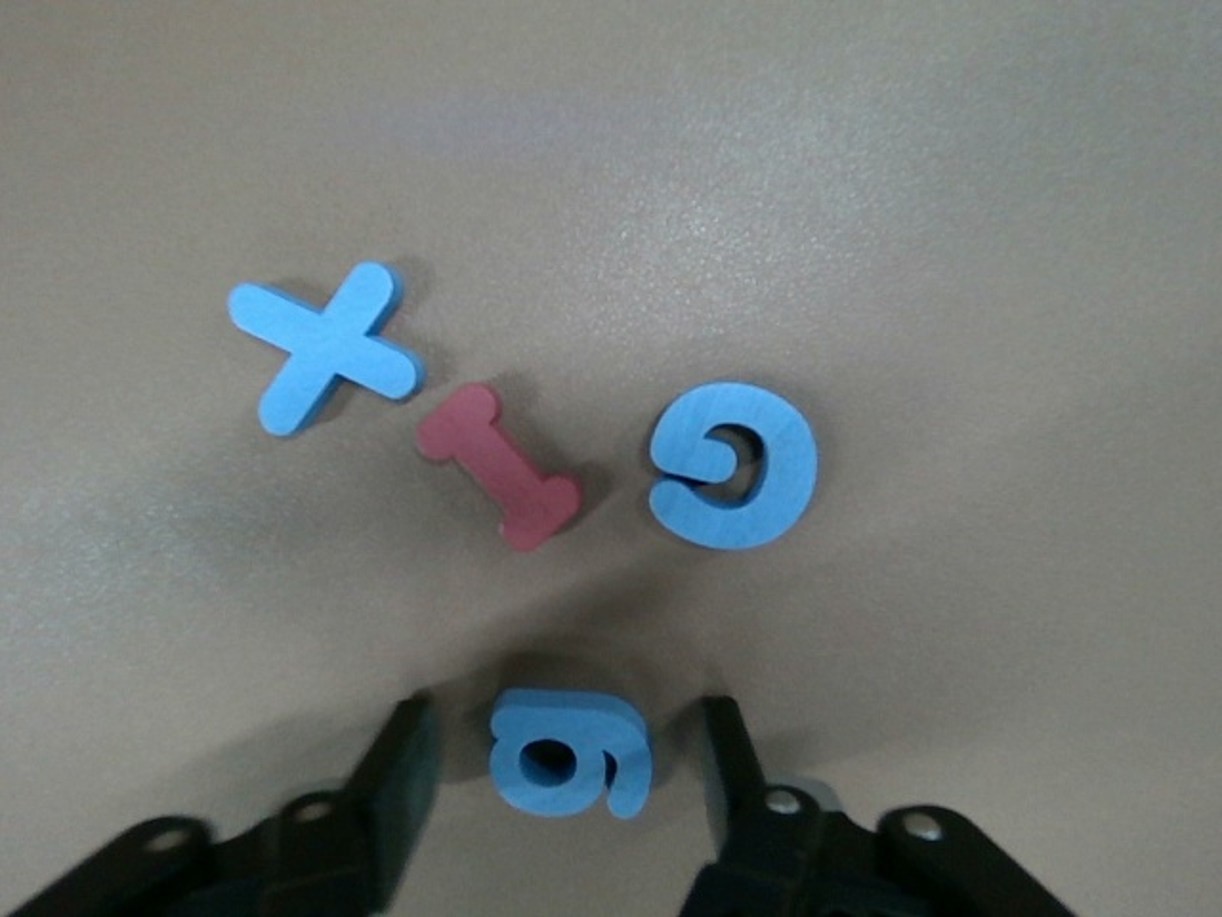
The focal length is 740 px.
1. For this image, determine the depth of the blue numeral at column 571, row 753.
The depth is 15.3 centimeters.
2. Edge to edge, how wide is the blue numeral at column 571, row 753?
Around 3.2 centimeters, I'd say.
